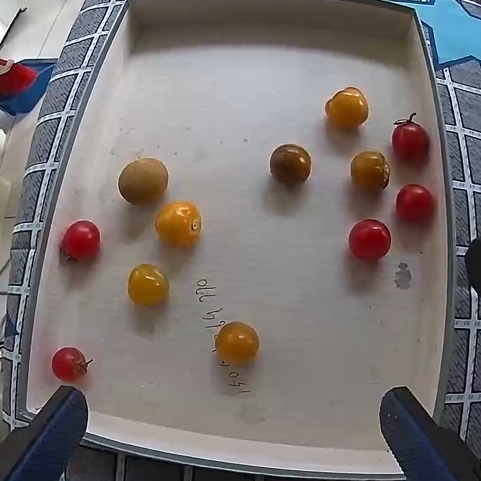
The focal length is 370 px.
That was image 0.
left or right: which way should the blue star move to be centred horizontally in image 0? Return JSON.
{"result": "left"}
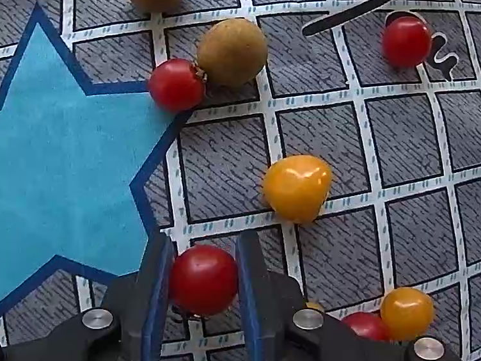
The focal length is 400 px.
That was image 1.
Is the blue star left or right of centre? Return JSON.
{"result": "left"}
